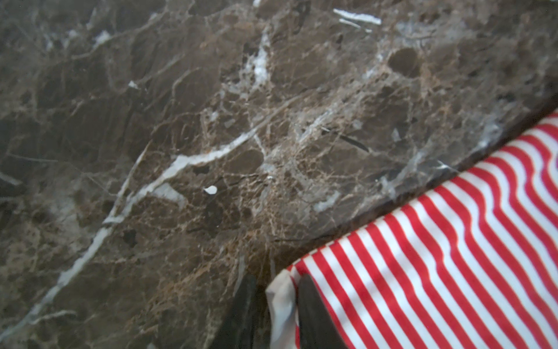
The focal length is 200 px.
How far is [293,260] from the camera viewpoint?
100 millimetres

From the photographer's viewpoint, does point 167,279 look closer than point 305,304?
No

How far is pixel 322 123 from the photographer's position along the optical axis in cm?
10.4

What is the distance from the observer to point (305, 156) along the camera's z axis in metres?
0.10

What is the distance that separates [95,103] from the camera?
0.365 feet

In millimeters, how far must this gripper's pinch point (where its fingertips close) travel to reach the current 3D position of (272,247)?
17

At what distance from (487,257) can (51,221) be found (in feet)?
0.74

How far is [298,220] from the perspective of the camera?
101 millimetres

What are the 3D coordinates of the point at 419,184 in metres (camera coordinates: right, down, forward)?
(0.073, 0.005, 0.100)

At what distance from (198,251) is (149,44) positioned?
11.2 cm

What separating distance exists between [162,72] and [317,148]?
0.10 m

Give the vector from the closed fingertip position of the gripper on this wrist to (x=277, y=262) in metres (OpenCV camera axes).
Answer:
(0.001, -0.009, 0.006)

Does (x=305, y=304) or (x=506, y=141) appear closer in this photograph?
(x=305, y=304)

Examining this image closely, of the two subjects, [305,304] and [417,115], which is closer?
[305,304]

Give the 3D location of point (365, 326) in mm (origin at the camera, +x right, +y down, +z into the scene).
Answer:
(42, 67, 93)

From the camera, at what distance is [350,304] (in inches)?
3.67

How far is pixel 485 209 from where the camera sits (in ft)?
0.30

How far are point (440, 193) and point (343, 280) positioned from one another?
0.06 meters

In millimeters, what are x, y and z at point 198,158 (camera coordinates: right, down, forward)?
(-42, -8, 106)

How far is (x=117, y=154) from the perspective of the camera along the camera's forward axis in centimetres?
10.8

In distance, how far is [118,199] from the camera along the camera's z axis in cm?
10.7

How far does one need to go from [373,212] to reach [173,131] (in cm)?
11.4

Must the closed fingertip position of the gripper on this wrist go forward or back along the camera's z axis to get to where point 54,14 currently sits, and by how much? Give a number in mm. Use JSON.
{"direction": "forward", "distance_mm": 22}

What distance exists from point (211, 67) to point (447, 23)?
130 millimetres

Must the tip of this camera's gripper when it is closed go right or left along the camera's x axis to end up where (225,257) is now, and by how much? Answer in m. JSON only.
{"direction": "left", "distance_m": 0.026}
